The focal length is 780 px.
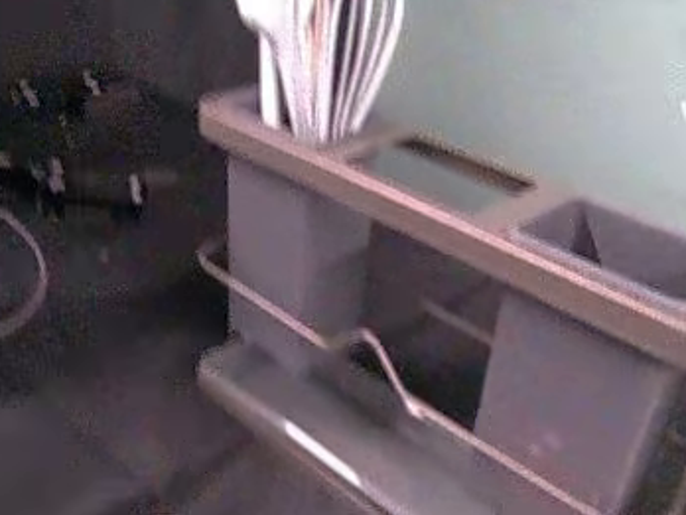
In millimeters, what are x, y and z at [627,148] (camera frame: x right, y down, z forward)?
(295, -113, 828)

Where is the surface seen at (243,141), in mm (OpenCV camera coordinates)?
(-43, -50, 334)

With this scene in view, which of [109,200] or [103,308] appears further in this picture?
[103,308]

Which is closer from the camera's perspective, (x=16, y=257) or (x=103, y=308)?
(x=103, y=308)

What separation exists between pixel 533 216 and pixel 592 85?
60.8cm

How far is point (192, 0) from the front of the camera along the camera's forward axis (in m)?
0.905

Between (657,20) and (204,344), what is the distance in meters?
0.561

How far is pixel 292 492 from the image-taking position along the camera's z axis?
1.217 ft

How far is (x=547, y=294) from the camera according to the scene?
251 mm

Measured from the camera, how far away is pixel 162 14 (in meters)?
0.895

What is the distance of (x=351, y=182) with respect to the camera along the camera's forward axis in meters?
0.295

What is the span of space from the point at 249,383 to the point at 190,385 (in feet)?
0.124

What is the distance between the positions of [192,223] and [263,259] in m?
0.239

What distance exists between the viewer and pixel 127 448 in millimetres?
383

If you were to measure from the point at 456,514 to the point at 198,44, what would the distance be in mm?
733

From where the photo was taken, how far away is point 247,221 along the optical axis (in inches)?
14.42

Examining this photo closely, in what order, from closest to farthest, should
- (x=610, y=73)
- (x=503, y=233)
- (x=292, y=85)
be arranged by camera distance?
(x=503, y=233) < (x=292, y=85) < (x=610, y=73)

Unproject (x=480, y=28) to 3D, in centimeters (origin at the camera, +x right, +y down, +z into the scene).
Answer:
(15.3, -25.8, 88.6)

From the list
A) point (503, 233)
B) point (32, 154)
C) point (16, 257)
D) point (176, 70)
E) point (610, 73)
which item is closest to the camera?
point (503, 233)

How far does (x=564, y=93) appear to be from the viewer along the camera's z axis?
2.792 ft

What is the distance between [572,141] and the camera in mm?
864

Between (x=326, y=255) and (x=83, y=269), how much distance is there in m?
0.238

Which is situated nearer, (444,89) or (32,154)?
(32,154)
